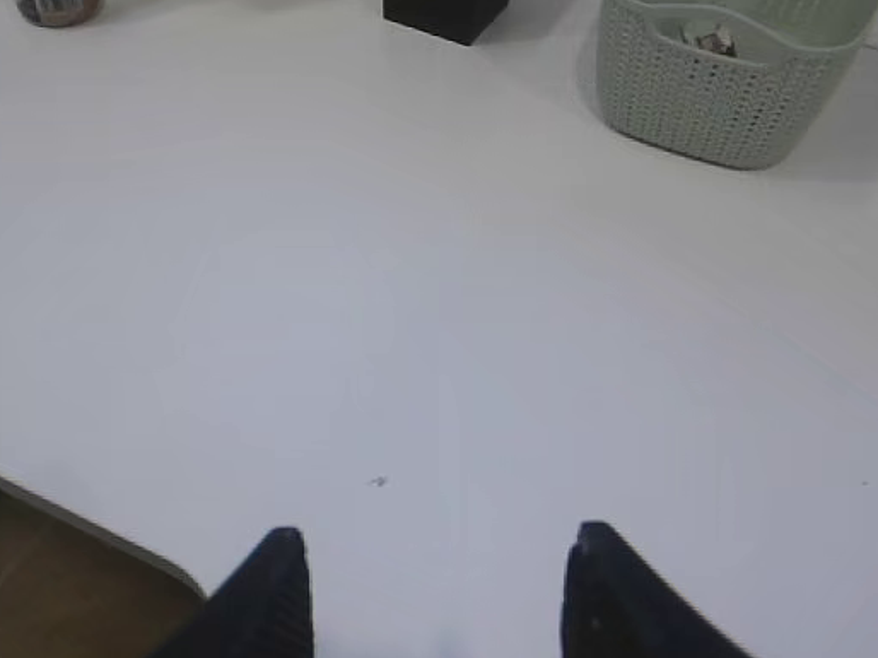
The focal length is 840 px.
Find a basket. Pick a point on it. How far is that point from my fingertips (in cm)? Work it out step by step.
Where the fingertips would meet: at (434, 548), depth ≈ 12.1 cm
Basket: at (737, 113), depth ≈ 49.0 cm
Ahead = object depth − fingertip depth = 49.0 − 12.1 = 36.9 cm
Right of the fingertips ≈ 17.2 cm
Down from the fingertips ≈ -17.6 cm
Total distance = √(ahead² + right² + down²) = √(36.9² + 17.2² + (-17.6)²) = 44.4 cm
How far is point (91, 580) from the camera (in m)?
1.113
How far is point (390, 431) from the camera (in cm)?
39.2
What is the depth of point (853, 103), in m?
0.578
